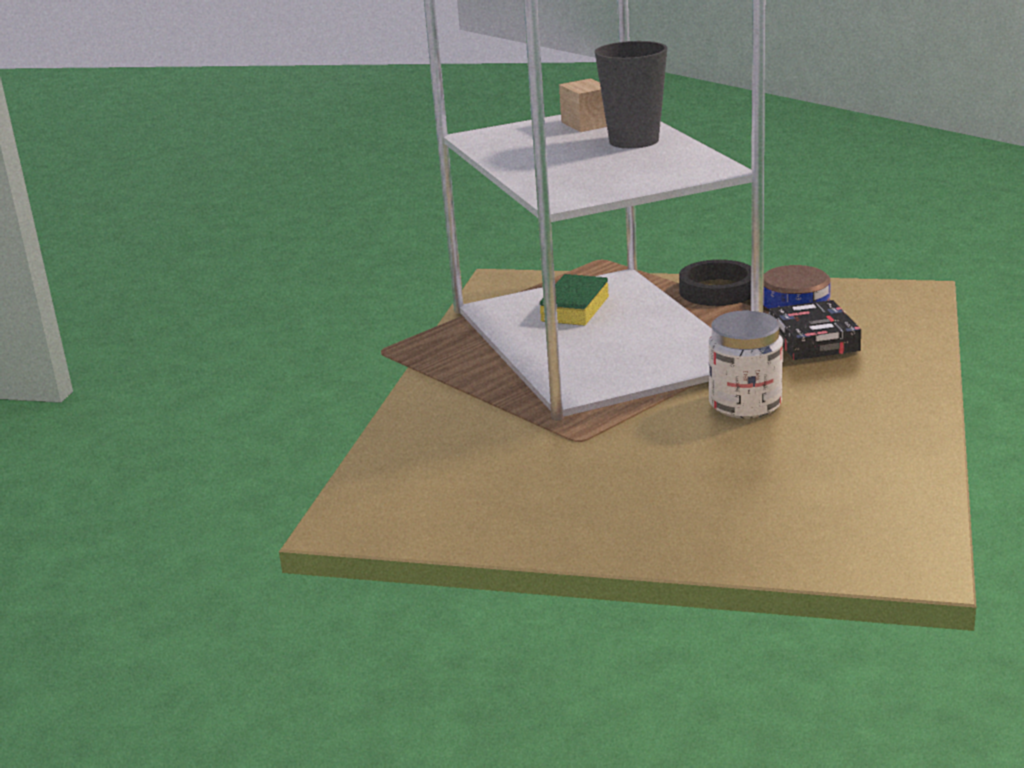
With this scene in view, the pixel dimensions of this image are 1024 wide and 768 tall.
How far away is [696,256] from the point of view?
4.093 meters

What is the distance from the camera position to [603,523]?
1350 millimetres

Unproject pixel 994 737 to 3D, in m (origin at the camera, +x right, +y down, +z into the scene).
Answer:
(0.745, 0.546, 2.213)

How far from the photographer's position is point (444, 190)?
5.729 feet

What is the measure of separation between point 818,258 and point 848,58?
1.503 meters

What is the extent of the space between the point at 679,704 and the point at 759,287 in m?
0.997

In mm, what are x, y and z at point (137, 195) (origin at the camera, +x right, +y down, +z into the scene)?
(-1300, -655, 4977)

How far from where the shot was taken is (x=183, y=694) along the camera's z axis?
2453mm

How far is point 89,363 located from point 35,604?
1115mm

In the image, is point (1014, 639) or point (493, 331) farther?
point (1014, 639)

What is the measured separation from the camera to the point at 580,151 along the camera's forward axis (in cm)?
162.5

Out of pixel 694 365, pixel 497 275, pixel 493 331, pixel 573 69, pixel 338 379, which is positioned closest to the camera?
pixel 694 365

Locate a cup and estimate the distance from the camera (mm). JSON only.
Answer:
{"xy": [632, 91], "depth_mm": 1584}

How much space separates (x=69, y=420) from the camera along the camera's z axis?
3434mm

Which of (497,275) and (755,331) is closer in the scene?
(755,331)

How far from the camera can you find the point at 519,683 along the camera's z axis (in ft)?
7.922

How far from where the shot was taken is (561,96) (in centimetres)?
171.7

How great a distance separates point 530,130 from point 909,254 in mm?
2524

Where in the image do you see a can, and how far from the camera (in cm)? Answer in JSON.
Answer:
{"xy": [795, 286], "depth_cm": 172.9}
